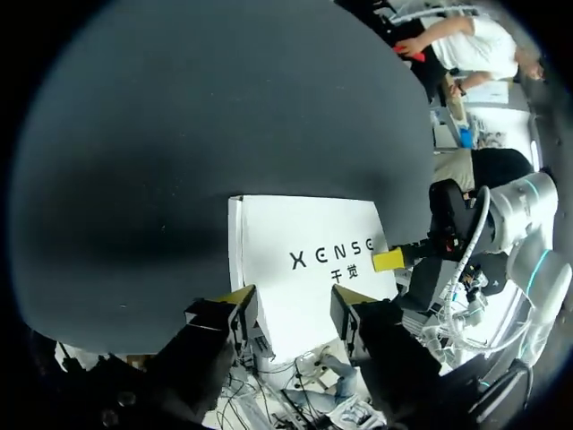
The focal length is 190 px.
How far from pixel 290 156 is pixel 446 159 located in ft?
5.647

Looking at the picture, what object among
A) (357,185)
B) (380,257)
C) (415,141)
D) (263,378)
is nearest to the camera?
(380,257)

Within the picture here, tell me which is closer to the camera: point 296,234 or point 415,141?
point 296,234

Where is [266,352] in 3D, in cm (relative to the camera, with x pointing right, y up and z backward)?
(-15.5, -72.0, -84.7)

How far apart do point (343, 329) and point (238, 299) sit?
0.057 metres

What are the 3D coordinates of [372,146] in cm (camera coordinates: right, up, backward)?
(14.5, 13.9, -31.0)

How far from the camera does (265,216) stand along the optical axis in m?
0.163

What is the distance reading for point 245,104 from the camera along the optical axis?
0.599 feet

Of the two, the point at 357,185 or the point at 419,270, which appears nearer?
the point at 357,185

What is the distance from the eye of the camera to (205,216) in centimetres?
18.3

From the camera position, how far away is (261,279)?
0.143m

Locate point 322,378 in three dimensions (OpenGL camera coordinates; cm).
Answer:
(29.7, -166.4, -146.8)

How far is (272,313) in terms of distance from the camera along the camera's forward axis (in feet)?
0.449

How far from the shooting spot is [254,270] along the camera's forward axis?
142mm

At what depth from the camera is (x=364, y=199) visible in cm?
31.4

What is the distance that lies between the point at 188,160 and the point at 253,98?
0.347 feet

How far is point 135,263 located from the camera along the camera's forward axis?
0.470 feet

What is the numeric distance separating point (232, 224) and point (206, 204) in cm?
3.6

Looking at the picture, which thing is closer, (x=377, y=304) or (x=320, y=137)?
(x=377, y=304)

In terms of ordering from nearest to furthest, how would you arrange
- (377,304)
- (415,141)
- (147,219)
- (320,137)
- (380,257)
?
(377,304) < (147,219) < (380,257) < (320,137) < (415,141)

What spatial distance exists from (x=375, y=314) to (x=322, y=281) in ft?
0.328

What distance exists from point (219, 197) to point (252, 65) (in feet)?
0.567

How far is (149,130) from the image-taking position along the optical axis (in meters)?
0.132
